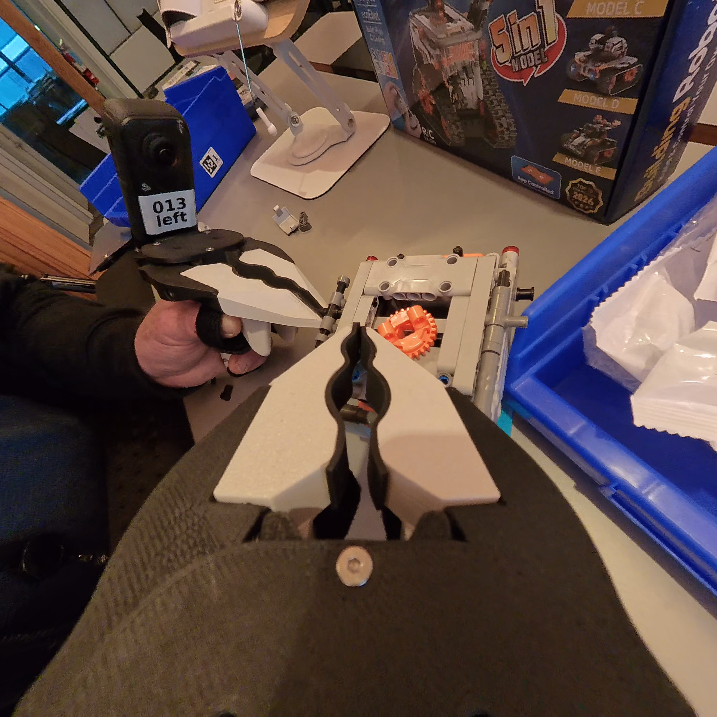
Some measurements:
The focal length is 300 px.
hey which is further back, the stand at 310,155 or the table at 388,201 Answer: stand
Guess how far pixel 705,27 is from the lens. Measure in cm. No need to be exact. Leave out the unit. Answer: 14
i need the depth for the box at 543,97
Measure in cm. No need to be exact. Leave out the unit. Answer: 21
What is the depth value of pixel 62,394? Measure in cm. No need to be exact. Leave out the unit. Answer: 33
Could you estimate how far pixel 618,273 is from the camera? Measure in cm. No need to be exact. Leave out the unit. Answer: 14
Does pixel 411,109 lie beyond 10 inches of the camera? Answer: Yes.
